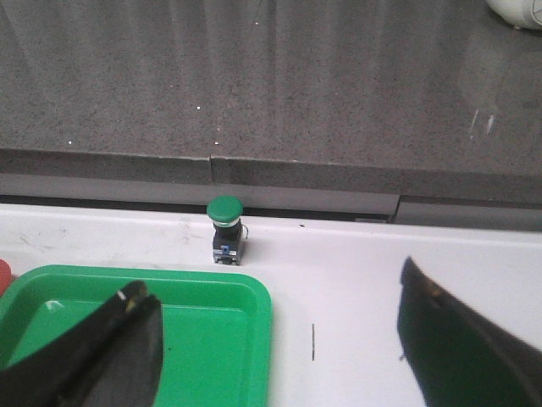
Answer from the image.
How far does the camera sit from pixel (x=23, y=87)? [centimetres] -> 58.7 cm
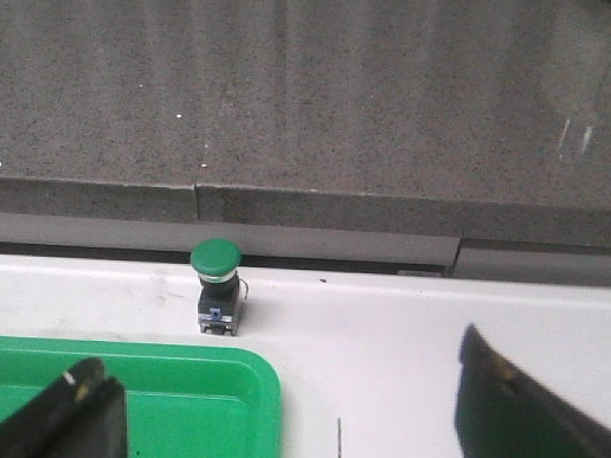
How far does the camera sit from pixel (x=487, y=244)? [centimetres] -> 50.9 cm
